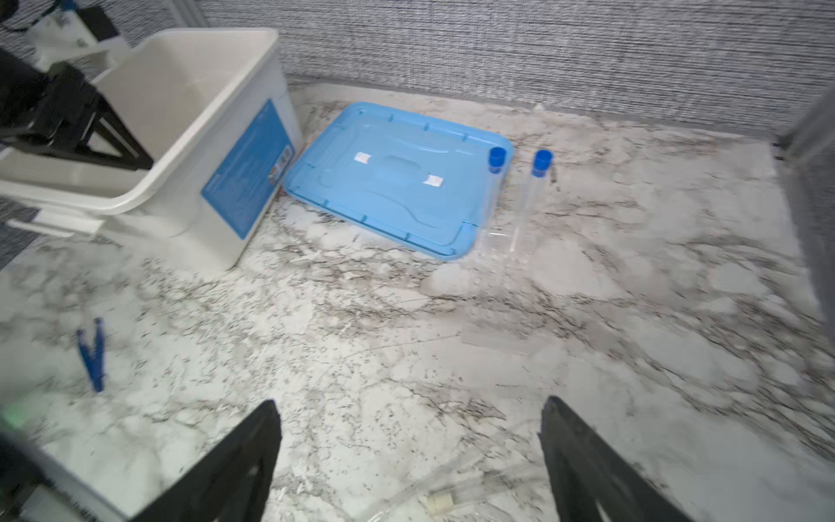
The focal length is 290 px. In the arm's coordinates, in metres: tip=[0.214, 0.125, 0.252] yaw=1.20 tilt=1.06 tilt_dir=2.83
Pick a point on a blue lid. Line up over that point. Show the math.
Blue lid: pixel (392, 171)
Going straight down, the gripper lands at: (428, 446)
Gap right in the image: about -0.039 m
Gap up in the image: about 0.366 m
Image right, in the arm's axes = (cos(yaw), sin(yaw)) = (cos(1.20), sin(1.20)) = (0.362, 0.932)
Image up, in the arm's axes = (-sin(yaw), cos(yaw)) = (-0.932, 0.362)
Move = gap right * image right + gap up * image up = -0.039 * (0.362, 0.932) + 0.366 * (-0.932, 0.362) = (-0.355, 0.096) m
Target = tip + move = (0.214, 0.125) + (-0.355, 0.096) = (-0.141, 0.221) m
Length of the move = sqrt((-0.355)^2 + 0.096^2) = 0.368 m
Already lined up (within 0.02 m)? 0.368 >= 0.02, so no
